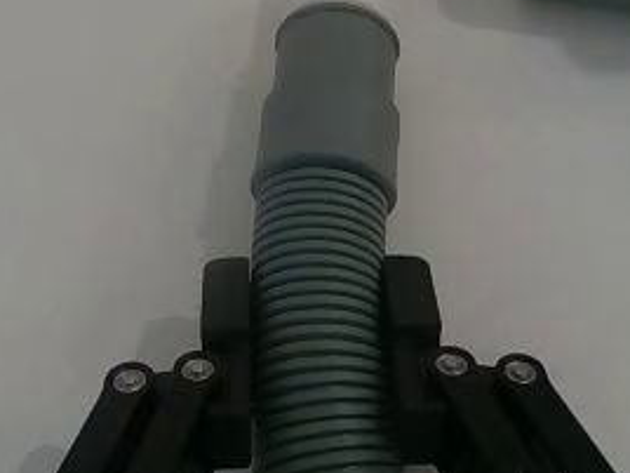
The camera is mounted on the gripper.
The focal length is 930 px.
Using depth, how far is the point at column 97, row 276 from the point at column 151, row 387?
I'd say 0.026m.

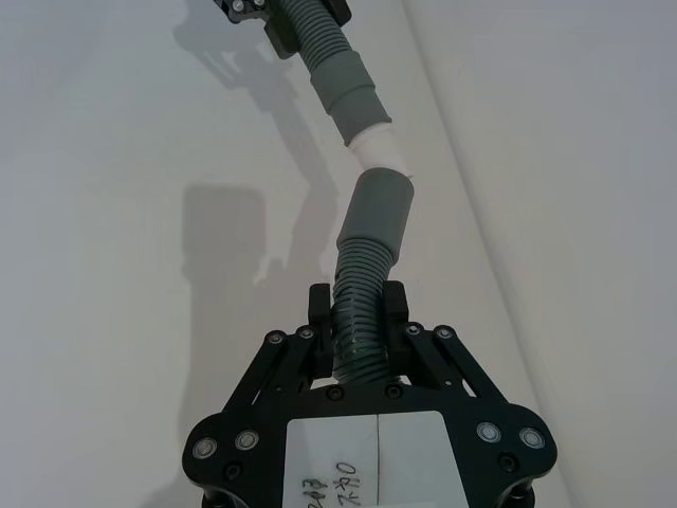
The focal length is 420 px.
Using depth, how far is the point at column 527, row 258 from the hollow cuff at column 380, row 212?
I'd say 0.259m.

